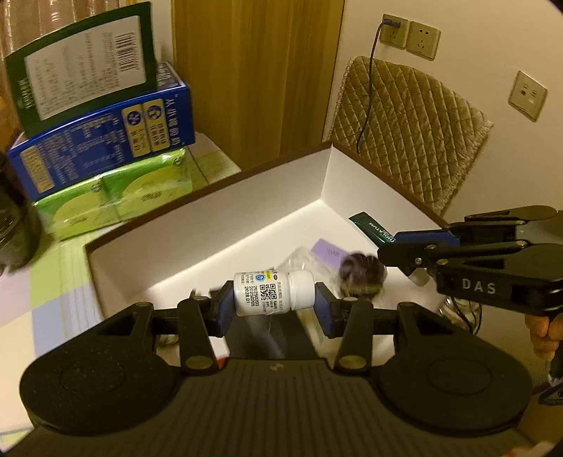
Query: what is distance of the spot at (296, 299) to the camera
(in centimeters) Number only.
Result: 14.0
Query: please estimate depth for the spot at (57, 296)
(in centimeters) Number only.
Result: 27.2
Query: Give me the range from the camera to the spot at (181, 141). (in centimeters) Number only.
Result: 34.4
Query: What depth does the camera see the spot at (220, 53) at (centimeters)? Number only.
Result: 47.5
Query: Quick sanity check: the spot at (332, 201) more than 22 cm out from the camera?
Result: Yep.
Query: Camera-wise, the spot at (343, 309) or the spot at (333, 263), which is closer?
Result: spot at (343, 309)
